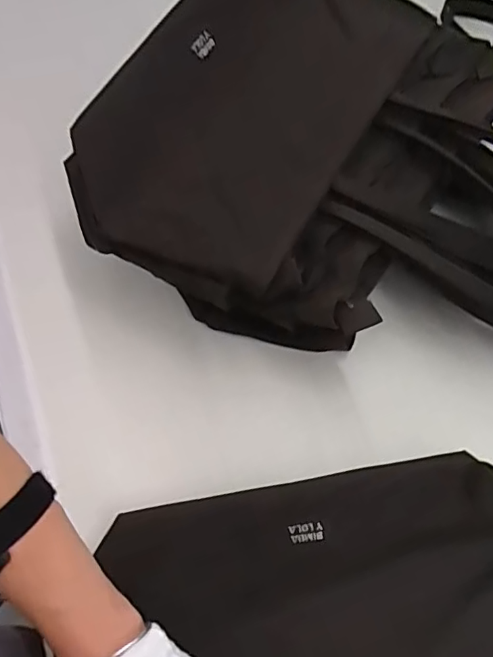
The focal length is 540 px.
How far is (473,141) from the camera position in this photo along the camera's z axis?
603 millimetres

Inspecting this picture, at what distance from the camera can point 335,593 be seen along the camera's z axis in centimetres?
40.3

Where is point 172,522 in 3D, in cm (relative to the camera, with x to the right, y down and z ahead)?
(-5.9, 15.9, 42.3)

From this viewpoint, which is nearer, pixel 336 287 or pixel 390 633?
pixel 390 633

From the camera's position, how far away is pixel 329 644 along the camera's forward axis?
0.39 meters

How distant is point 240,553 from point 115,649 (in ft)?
0.41

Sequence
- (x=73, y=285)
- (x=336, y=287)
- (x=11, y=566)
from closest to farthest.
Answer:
(x=11, y=566), (x=336, y=287), (x=73, y=285)

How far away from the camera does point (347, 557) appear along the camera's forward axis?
411mm

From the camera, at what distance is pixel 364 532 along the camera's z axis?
16.27 inches

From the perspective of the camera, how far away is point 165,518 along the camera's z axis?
1.400 feet

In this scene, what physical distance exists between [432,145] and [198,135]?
0.752 ft

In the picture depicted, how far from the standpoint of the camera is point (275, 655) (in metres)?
0.38

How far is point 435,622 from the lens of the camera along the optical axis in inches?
15.20

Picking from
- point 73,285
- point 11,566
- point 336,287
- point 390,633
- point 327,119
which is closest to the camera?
point 11,566

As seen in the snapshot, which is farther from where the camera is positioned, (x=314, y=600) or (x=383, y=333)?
(x=383, y=333)

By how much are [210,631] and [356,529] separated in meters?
0.14

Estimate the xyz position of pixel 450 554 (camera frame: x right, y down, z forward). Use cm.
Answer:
(16.8, 18.6, 40.7)

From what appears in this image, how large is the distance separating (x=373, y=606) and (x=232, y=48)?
544mm

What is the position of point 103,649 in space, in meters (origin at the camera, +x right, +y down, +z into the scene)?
(-0.088, 0.198, 0.311)

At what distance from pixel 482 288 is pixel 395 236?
94 mm

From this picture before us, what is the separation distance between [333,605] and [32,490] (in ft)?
0.80

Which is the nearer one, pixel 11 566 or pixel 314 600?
pixel 11 566

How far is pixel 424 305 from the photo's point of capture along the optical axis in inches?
20.72
